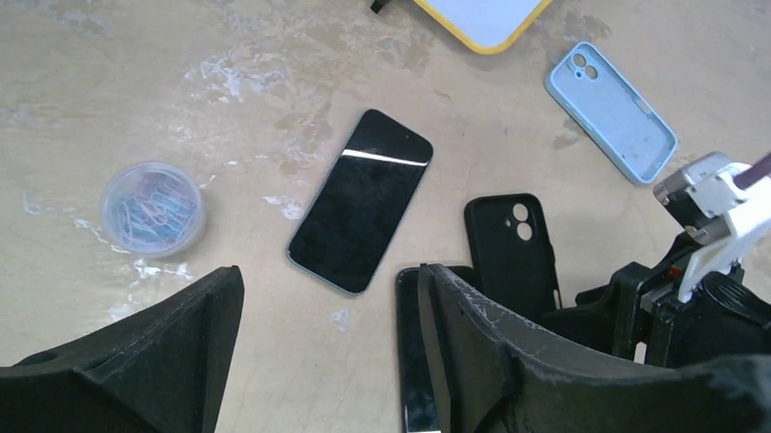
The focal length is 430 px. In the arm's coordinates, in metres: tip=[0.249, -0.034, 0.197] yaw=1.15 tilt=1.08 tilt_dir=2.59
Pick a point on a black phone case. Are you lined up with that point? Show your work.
Black phone case: pixel (511, 259)
Going straight down, the gripper lands at: (281, 290)
Offset right in the image ~ 0.200 m
Offset up in the image ~ 0.029 m
Image right, in the arm's axes = (cos(yaw), sin(yaw)) = (cos(1.15), sin(1.15)) = (0.408, 0.913)
Image up, in the arm's axes = (-sin(yaw), cos(yaw)) = (-0.913, 0.408)
Move = offset right * image right + offset up * image up = 0.200 * (0.408, 0.913) + 0.029 * (-0.913, 0.408) = (0.055, 0.194) m
Goal = tip + move = (0.249, -0.034) + (0.055, 0.194) = (0.304, 0.160) m
Length of the move = sqrt(0.055**2 + 0.194**2) = 0.202 m
Lined up (within 0.02 m)? 0.202 >= 0.02, so no
